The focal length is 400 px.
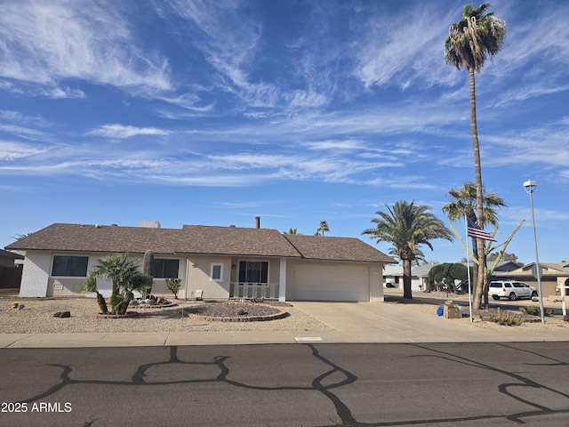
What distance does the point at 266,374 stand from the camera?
8.01 meters

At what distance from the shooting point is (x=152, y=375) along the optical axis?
774 centimetres

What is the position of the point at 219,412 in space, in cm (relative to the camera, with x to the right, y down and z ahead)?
(-95, 288, 586)

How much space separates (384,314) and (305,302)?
20.1 feet

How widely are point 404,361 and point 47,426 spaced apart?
7463mm

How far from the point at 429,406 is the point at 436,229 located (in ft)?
84.9

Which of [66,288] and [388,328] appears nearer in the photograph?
[388,328]

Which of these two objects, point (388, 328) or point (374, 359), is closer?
point (374, 359)

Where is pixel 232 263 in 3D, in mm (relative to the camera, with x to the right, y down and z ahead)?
(-3281, 3169, 25469)

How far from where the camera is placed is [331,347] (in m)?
11.4

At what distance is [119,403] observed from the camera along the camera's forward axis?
6.12m

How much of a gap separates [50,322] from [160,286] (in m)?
11.1

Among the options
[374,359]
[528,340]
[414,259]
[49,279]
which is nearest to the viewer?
[374,359]

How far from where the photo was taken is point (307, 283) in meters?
26.6

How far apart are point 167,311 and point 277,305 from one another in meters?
6.48

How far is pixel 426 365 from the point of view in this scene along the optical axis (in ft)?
30.6

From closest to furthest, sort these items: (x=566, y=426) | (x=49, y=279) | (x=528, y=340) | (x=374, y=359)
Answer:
(x=566, y=426)
(x=374, y=359)
(x=528, y=340)
(x=49, y=279)

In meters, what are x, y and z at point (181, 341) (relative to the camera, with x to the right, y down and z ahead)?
(-2.94, 3.65, 11.55)

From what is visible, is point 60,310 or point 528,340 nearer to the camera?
point 528,340

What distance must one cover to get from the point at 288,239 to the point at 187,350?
65.2 ft

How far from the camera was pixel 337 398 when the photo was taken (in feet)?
21.8

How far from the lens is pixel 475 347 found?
39.8 ft

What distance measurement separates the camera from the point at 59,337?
11.6 meters
